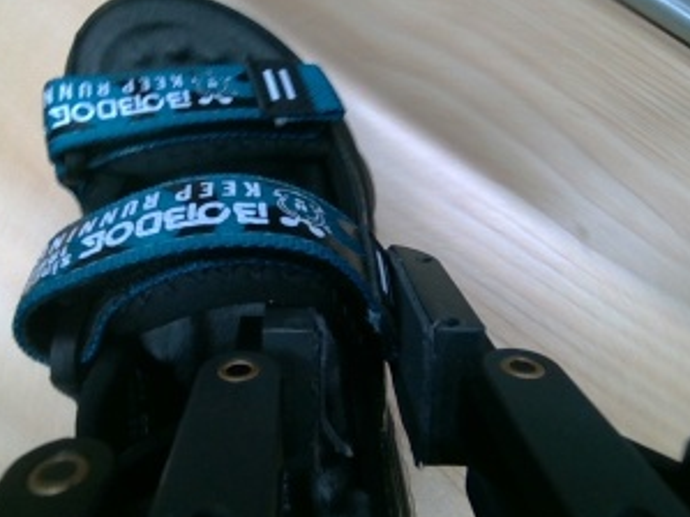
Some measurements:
Determine whether the spot at column 338, row 171 is positioned at a distance of less than 0.3 metres from the camera.
1) Yes
2) No
=> 1
Estimate how far from the lens the spot at column 347, row 21 is.
1) 0.18 metres
2) 0.77 metres
3) 0.37 metres
=> 1
Where along the depth axis is the spot at column 446, row 448, counting from the camera?
1) 0.08 metres
2) 0.32 metres
3) 0.04 metres
4) 0.16 metres
=> 1
